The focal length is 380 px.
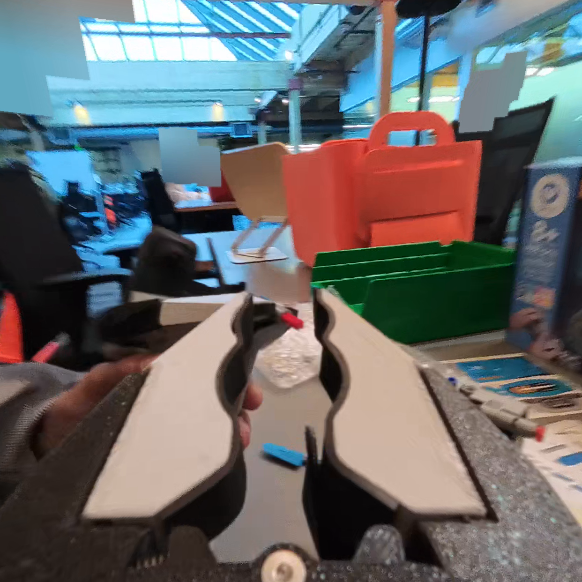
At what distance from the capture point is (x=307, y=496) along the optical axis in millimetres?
270

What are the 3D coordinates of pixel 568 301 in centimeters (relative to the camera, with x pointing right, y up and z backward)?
(31.2, -1.7, -43.0)

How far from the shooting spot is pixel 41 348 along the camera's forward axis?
1.043m

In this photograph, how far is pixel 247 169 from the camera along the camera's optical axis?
1.197m

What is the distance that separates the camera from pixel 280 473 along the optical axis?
293 millimetres

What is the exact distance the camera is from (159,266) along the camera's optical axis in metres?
0.289

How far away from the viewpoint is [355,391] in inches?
3.37

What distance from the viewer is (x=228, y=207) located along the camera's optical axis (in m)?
2.924

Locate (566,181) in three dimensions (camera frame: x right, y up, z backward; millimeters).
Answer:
(288, 109, -415)

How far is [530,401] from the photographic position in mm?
381

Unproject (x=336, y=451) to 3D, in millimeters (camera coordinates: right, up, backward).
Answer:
(9, -32, -70)

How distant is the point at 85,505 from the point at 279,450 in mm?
270

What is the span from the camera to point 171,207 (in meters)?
3.077
